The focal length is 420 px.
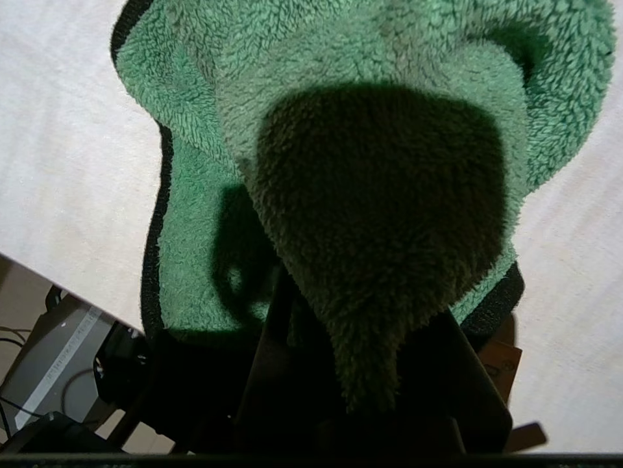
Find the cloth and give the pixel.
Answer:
(353, 162)

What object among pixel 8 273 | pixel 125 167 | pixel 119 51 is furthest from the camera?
pixel 8 273

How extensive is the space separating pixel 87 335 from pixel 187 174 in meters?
0.70

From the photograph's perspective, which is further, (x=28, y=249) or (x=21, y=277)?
(x=21, y=277)

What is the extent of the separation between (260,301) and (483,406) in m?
0.08

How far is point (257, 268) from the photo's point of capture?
136 millimetres

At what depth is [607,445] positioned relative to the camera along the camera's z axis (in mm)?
158

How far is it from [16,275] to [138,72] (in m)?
1.01

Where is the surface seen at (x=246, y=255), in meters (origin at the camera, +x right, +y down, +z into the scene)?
(-0.021, 0.007, 0.135)

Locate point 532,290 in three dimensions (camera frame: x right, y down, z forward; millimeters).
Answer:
(77, 20, 144)

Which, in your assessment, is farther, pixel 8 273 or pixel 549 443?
pixel 8 273

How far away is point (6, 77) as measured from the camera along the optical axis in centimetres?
14.2

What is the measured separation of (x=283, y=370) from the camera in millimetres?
80

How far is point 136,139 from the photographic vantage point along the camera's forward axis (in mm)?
143

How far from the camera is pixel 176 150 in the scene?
0.13 meters

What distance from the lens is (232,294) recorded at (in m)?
0.14

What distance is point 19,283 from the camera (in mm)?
911

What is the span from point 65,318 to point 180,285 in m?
0.70
